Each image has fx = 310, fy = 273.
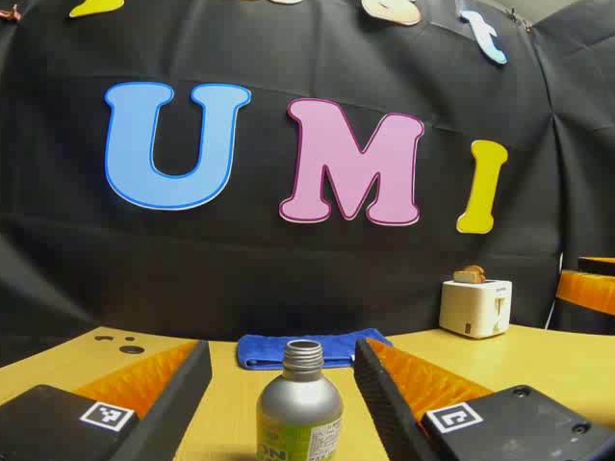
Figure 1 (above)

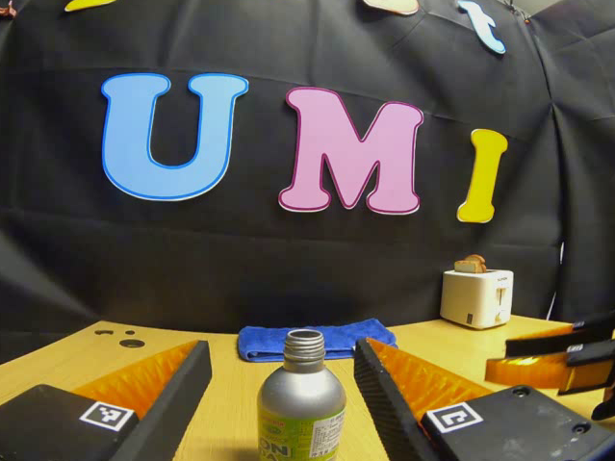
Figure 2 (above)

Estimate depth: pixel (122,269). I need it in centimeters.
57.0
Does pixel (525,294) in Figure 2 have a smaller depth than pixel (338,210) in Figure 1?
no
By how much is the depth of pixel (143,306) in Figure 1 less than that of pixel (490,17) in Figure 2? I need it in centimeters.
9.3
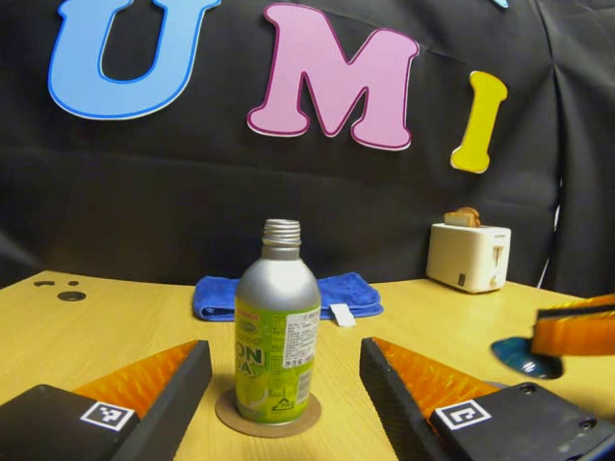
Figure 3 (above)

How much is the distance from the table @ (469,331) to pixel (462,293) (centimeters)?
22.2
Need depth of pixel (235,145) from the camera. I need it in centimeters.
49.3
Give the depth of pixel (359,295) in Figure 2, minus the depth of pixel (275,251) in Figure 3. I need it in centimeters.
46.9
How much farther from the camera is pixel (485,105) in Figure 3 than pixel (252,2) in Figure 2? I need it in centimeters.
8.1
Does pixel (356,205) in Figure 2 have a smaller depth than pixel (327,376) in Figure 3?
no
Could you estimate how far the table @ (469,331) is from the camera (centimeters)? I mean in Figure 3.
40.8
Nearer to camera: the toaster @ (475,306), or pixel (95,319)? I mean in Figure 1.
pixel (95,319)
